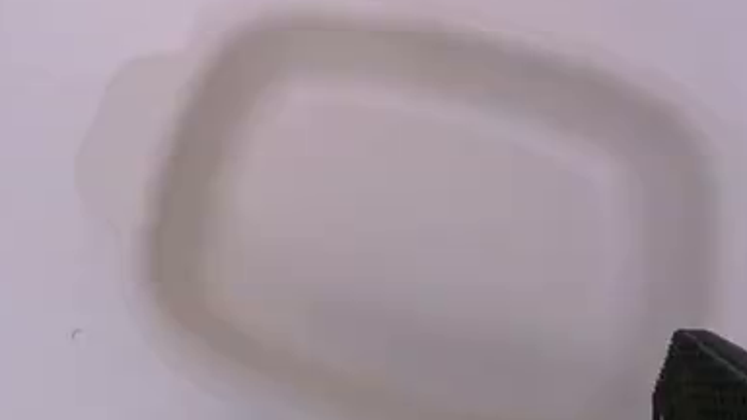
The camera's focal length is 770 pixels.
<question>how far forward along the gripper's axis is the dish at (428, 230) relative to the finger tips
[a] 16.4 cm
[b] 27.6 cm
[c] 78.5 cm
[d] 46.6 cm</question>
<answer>[a]</answer>
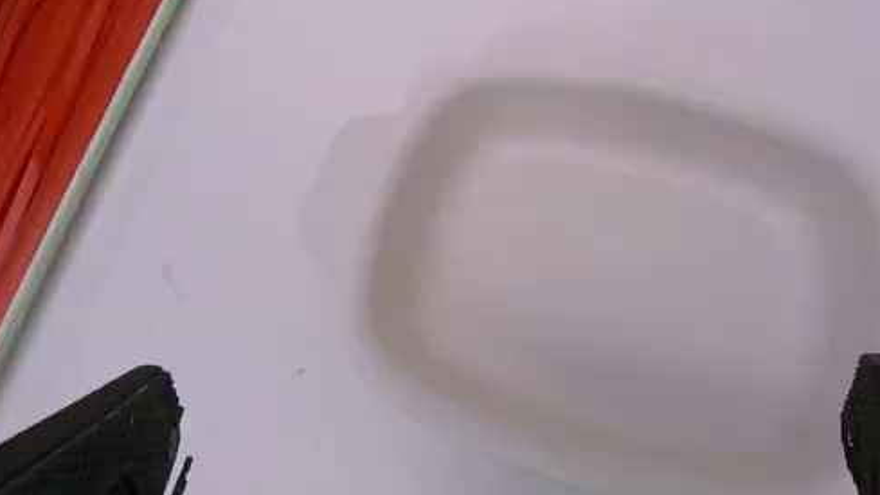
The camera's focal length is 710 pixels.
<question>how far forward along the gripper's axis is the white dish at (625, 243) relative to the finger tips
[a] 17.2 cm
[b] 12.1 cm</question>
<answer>[a]</answer>
